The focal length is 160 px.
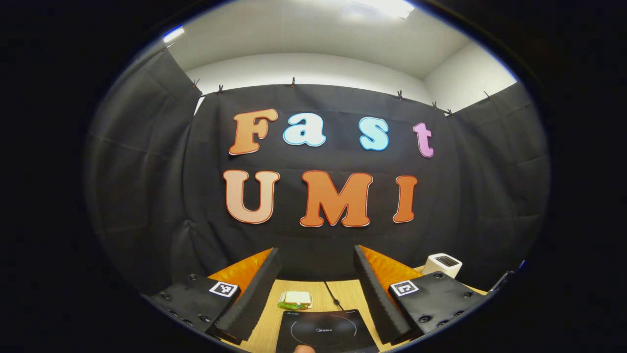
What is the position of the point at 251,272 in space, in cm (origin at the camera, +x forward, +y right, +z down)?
(9.3, -4.8, 8.3)

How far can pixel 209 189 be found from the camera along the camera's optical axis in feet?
2.411

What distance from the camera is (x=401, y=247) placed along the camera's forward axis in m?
0.756

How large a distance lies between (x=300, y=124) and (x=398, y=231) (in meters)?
0.896

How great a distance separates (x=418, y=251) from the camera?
2.493 ft

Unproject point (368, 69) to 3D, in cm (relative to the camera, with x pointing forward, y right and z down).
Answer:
(155.1, 76.1, -168.8)

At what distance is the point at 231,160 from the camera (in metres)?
0.766

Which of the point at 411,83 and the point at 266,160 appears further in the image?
the point at 411,83

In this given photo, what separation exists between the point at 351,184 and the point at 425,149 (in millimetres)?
603

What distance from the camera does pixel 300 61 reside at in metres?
1.486

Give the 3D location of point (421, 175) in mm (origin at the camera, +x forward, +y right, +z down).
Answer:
(794, 664, -14)

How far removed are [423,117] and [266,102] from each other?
1127 millimetres

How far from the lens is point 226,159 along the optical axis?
76.6 cm

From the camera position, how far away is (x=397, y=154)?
31.64 inches

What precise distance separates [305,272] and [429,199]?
894 mm

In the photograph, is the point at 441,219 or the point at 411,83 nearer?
the point at 441,219

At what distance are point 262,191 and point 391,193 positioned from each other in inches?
26.72

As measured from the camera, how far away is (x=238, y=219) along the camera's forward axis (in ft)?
2.397

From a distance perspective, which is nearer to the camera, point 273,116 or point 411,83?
point 273,116

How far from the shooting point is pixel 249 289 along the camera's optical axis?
70 mm

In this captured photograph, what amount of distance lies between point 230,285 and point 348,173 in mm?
750
